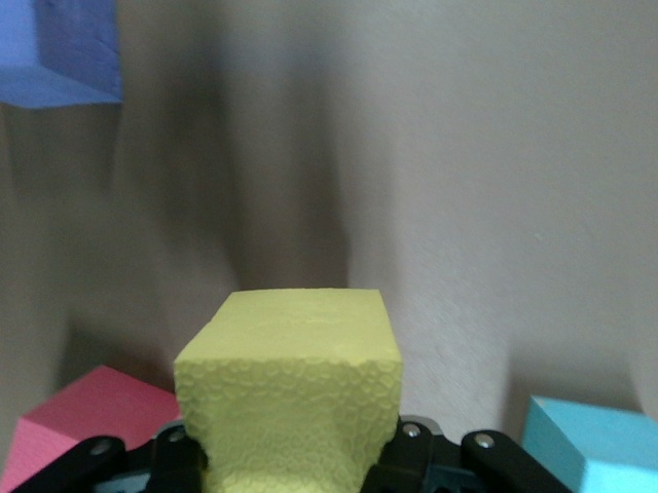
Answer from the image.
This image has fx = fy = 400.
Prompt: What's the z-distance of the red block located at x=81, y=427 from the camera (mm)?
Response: ~187 millimetres.

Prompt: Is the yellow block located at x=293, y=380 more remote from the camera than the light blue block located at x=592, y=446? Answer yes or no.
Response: No.

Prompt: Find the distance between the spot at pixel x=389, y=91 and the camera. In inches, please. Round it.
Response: ~8 inches.

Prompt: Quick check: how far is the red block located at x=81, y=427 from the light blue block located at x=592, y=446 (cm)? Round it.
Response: ~23 centimetres.

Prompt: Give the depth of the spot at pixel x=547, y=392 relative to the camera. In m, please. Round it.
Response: ~0.22 metres.

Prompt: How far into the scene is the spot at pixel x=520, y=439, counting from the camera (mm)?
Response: ~221 millimetres.

